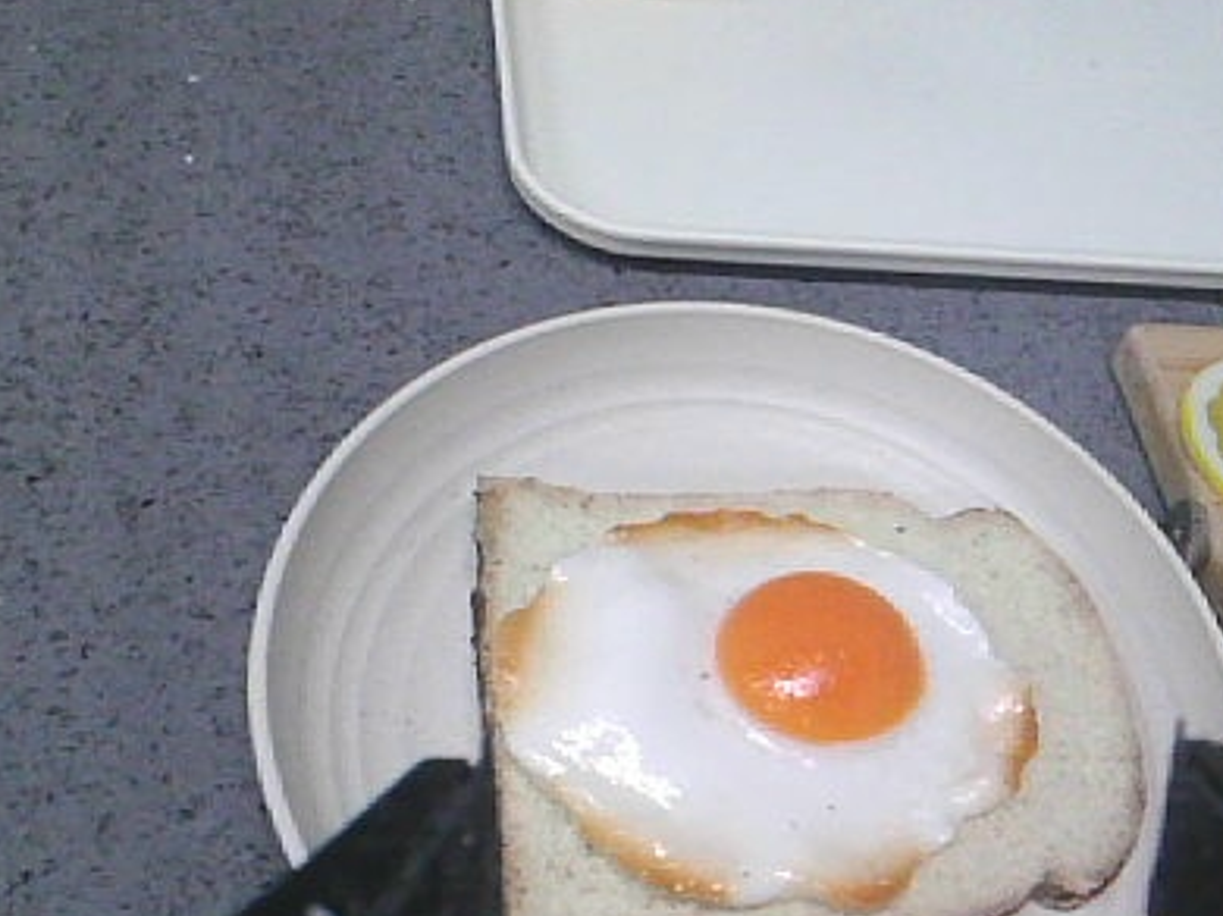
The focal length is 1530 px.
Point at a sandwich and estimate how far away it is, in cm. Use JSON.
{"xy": [791, 701], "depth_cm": 29.6}
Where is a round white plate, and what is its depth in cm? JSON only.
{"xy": [760, 384], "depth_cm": 36.9}
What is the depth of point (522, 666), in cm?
28.8
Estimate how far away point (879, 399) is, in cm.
37.0
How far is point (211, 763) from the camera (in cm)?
28.8
